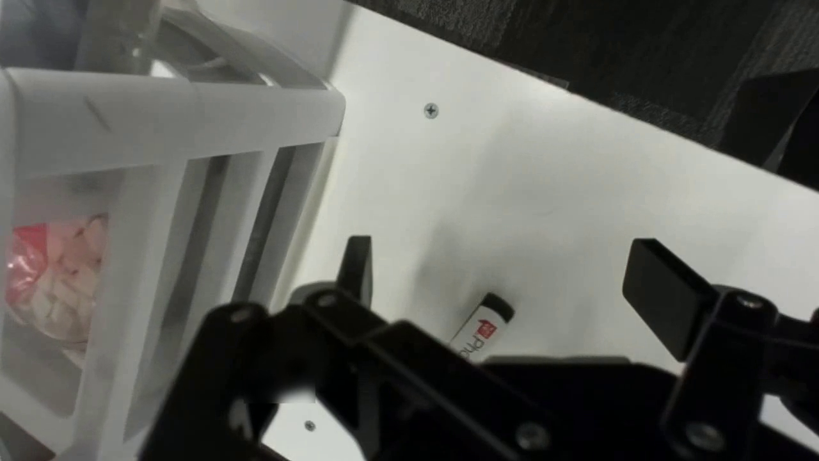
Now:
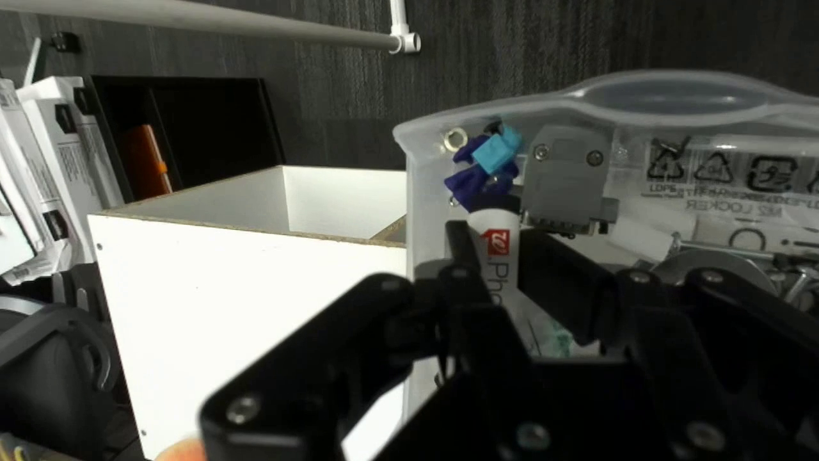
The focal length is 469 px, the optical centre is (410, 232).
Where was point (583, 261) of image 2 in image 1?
on the gripper
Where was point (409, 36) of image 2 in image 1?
out of view
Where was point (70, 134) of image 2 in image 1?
out of view
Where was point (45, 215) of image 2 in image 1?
out of view
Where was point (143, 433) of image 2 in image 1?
out of view
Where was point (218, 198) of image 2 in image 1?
out of view
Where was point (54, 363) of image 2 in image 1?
out of view
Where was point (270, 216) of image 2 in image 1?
out of view
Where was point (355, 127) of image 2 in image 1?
out of view
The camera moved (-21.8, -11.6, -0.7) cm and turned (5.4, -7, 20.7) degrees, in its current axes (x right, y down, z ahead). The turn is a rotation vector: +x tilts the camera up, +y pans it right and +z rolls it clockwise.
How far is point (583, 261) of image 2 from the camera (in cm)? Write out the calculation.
In image 1: it moves with the camera, so can't triangulate
Estimated depth ~ 13.1 cm
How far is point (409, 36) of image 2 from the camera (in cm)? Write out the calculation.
In image 1: out of view, so can't triangulate
Estimated depth ~ 103.4 cm
